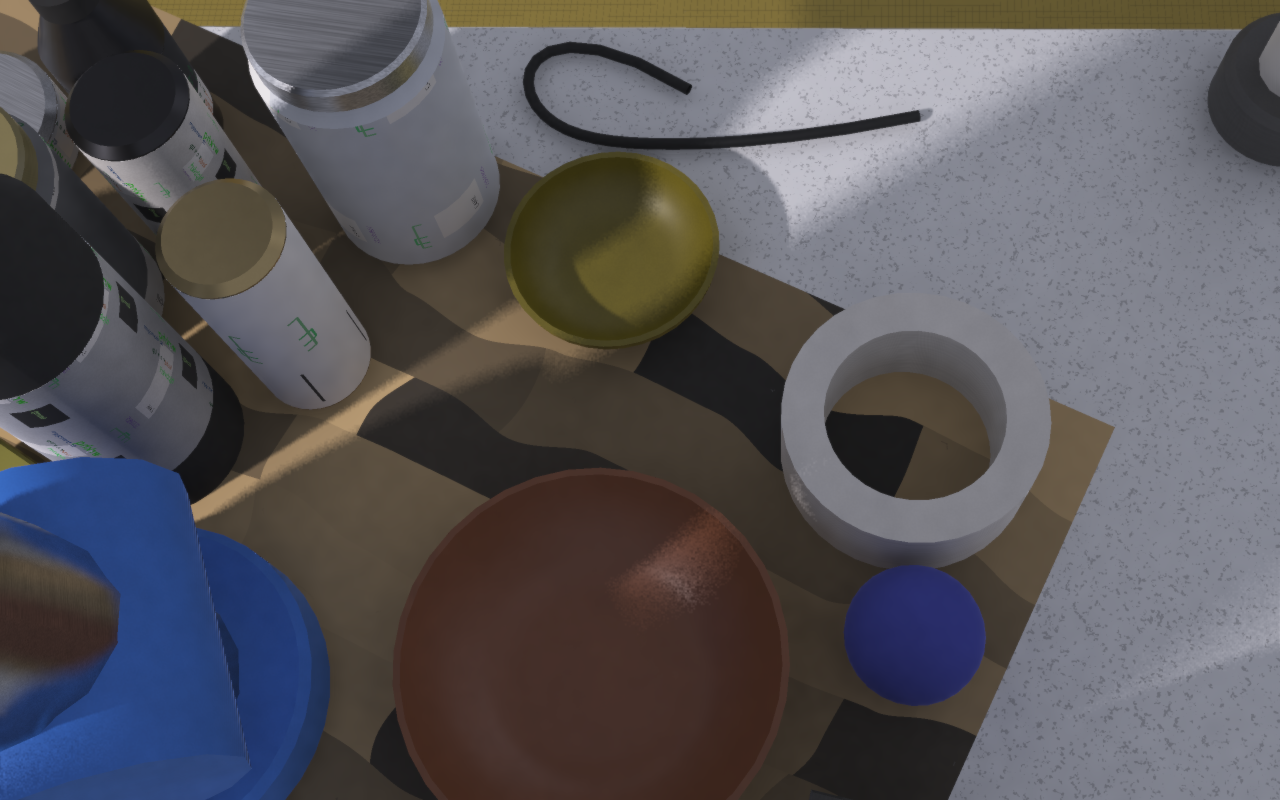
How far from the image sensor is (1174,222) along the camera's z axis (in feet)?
2.17

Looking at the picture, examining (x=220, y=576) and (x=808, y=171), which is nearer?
(x=220, y=576)

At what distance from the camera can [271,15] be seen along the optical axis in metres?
0.56

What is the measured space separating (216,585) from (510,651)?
0.13m

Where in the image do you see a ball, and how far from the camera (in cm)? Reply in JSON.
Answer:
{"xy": [914, 635], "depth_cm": 54.8}

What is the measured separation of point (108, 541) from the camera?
50.4cm

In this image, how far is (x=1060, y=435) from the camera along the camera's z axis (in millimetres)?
629

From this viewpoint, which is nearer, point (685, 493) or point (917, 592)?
point (917, 592)

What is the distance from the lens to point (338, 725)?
0.61 meters

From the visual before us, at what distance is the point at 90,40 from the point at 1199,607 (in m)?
0.55

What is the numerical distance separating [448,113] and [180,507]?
19.9 centimetres

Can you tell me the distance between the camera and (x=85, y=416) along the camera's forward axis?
1.793ft

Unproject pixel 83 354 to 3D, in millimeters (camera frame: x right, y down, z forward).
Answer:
(-207, -17, 520)

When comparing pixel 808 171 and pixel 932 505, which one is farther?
pixel 808 171

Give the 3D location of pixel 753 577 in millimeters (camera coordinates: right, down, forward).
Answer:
(47, 74, 586)

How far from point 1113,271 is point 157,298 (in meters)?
0.46

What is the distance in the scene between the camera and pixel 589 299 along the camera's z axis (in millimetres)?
669

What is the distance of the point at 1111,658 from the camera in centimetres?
59.4
